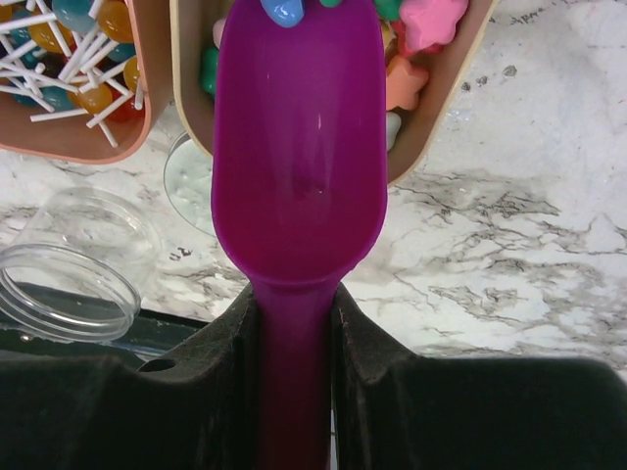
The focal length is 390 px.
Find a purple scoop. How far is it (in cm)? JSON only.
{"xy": [299, 190], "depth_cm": 13.1}
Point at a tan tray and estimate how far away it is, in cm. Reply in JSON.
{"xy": [194, 17], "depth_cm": 13.5}
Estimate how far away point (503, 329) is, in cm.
32.3
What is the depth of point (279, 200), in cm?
13.1
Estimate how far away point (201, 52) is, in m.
0.151
